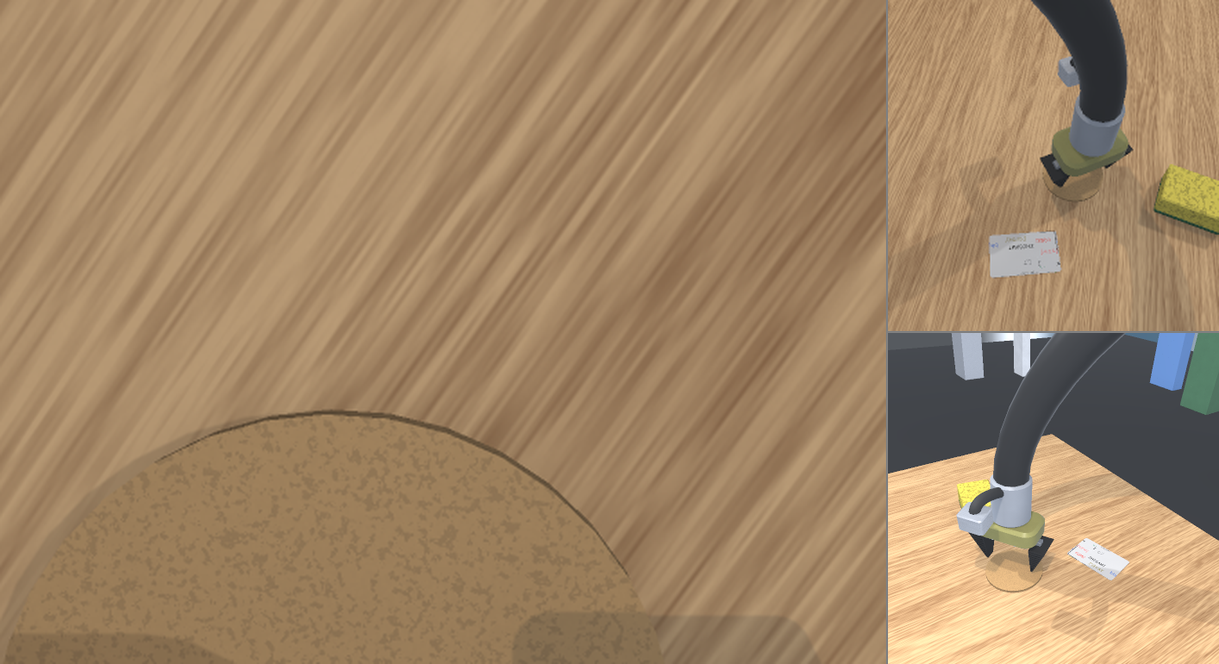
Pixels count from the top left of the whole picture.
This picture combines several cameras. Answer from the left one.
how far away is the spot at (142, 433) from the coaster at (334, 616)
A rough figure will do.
0.03 meters
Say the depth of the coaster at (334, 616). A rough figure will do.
0.12 meters
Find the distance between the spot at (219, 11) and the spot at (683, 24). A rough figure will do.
0.06 meters
